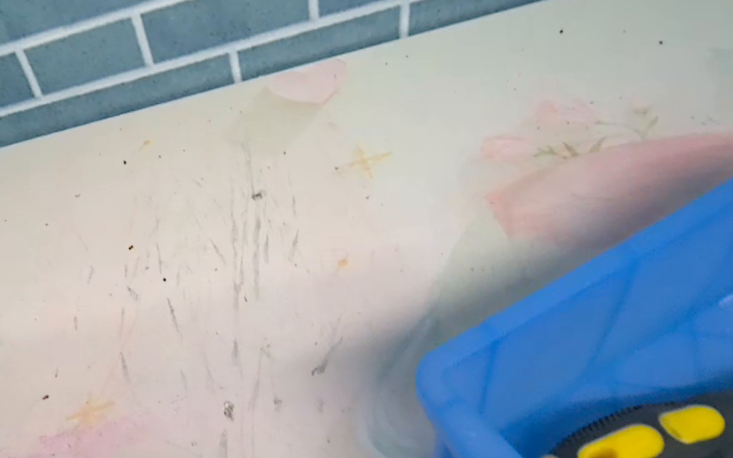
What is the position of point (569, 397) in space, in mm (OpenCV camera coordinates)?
(68, 58, 220)

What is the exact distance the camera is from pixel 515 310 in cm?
18.0

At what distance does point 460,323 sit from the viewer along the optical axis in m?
0.253

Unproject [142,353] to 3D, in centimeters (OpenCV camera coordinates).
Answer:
(-10.4, 5.4, 24.4)

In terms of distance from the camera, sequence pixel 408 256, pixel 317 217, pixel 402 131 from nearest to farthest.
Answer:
1. pixel 408 256
2. pixel 317 217
3. pixel 402 131

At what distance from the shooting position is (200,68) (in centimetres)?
42.5

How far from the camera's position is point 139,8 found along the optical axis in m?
0.390

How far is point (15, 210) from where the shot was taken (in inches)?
12.93

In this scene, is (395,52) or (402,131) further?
(395,52)

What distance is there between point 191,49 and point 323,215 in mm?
190

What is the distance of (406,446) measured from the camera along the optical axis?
8.28 inches

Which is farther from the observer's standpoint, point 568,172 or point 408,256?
point 568,172

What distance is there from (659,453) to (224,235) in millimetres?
204

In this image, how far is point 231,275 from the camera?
0.278m

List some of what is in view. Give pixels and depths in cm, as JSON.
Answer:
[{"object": "screwdriver", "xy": [687, 444], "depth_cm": 18.6}]

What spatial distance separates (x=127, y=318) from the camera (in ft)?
0.854

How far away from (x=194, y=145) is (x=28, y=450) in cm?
21.2

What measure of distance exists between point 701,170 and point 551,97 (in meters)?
0.080
